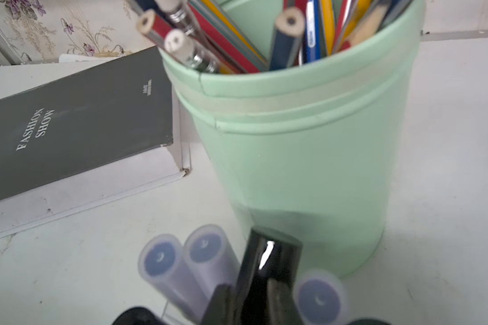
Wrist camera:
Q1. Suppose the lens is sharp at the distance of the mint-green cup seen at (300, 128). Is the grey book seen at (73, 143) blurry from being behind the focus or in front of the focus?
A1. behind the focus

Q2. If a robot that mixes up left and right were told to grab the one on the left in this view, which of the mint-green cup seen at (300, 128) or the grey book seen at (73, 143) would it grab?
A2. the mint-green cup

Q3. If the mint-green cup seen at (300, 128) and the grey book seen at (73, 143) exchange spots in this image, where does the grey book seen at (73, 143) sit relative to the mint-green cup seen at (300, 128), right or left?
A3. right

